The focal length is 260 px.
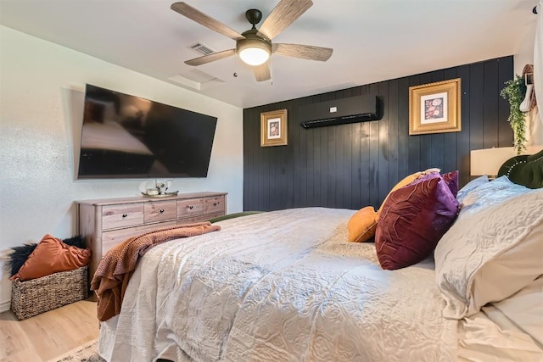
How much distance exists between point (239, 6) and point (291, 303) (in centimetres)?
210

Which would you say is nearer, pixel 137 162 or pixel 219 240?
pixel 219 240

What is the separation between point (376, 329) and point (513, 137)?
321cm

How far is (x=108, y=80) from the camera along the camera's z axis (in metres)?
2.99

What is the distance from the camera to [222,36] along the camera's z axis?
2.40 meters

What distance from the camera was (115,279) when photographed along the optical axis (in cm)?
134

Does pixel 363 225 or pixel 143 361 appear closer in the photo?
pixel 143 361

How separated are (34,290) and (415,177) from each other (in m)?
3.15

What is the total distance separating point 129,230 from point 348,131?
122 inches

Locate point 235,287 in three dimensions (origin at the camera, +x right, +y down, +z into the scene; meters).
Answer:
(-0.14, 0.41, 0.99)

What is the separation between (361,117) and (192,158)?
250 cm

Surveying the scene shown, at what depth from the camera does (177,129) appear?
11.3 feet

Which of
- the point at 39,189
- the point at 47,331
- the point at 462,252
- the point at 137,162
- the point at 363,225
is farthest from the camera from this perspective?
the point at 137,162

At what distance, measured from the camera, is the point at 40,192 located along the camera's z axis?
2484mm

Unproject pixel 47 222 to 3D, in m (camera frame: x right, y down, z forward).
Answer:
(-2.20, 0.41, 2.53)

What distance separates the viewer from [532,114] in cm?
233

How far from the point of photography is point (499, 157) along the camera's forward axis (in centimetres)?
227

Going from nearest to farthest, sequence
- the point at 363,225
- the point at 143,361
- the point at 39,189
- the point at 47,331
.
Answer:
the point at 143,361 → the point at 363,225 → the point at 47,331 → the point at 39,189

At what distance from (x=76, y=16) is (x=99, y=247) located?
80.3 inches

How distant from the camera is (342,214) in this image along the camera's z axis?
2.51 meters

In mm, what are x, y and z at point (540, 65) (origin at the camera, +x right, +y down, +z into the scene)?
(1663, -712, 1586)

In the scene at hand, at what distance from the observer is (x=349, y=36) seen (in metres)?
2.39

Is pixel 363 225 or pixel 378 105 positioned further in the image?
pixel 378 105
